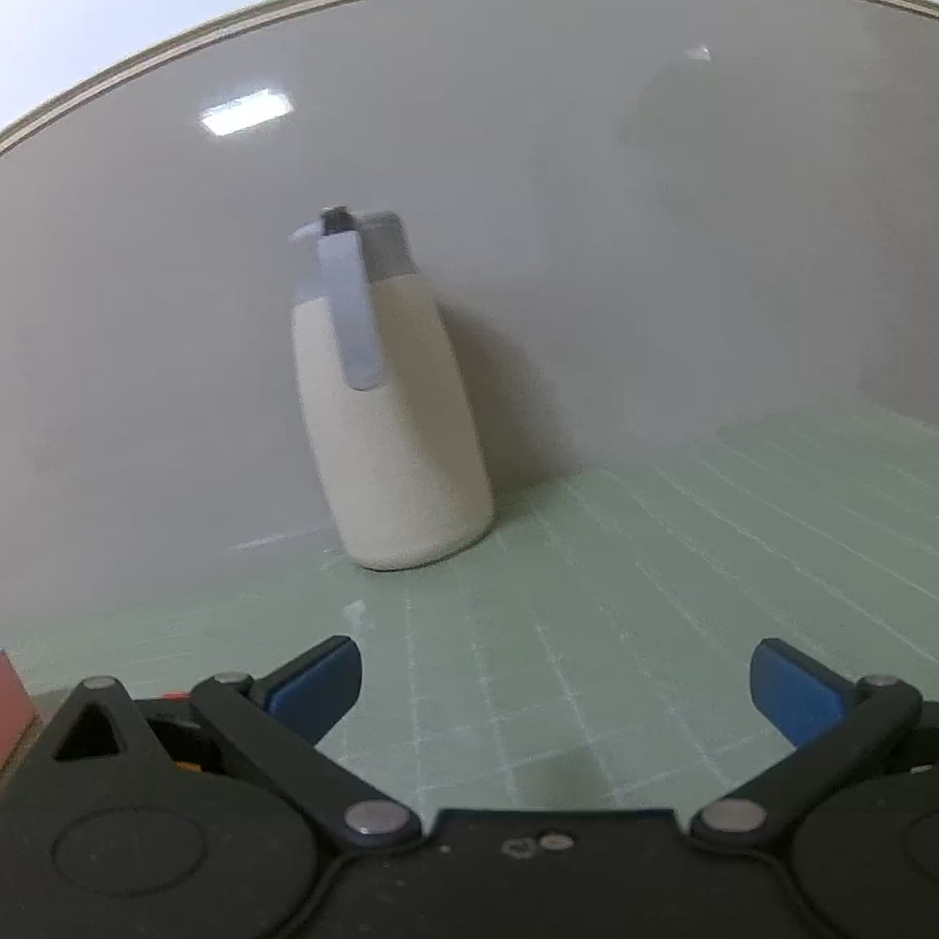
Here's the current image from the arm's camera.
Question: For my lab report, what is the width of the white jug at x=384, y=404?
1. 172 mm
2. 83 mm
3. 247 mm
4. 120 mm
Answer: 4

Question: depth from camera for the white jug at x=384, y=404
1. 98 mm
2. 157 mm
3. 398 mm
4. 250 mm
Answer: 3

